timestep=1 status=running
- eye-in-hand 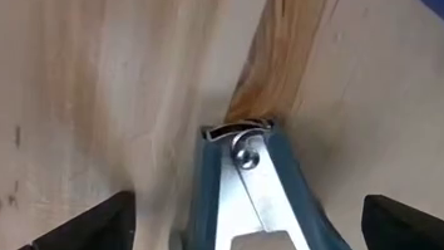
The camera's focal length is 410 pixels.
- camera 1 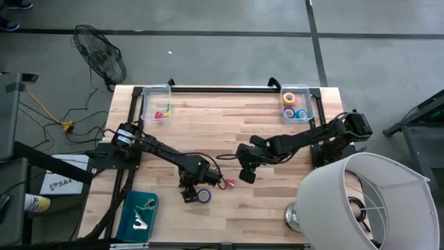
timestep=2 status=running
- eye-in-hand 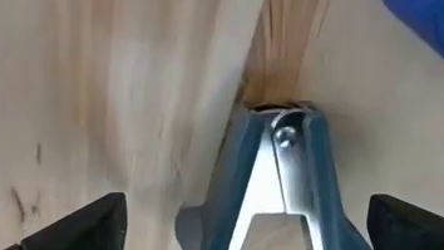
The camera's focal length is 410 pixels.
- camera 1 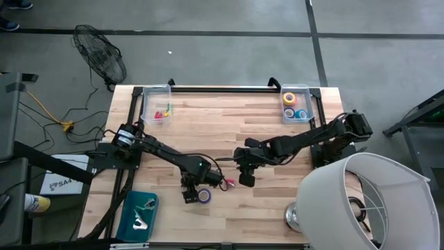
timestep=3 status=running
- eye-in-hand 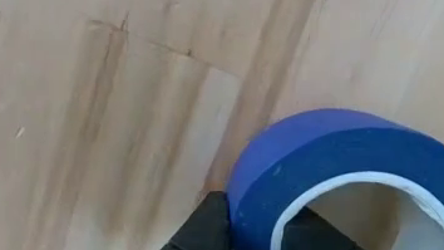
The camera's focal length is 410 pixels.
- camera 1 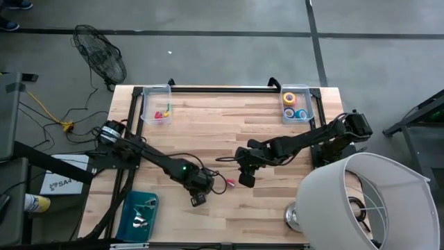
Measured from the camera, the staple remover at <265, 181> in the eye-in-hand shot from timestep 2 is 0.095 m away.
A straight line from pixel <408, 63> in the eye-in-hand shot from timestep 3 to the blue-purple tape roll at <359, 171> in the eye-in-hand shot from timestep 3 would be 0.048 m long.
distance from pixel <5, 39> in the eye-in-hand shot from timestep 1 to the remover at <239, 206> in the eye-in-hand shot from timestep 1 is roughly 0.057 m
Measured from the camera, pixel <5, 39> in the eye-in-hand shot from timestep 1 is 0.074 m away.
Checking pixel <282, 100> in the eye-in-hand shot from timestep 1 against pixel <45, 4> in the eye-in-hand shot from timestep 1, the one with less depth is pixel <45, 4> in the eye-in-hand shot from timestep 1.
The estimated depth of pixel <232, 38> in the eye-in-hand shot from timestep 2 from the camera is 0.089 m.
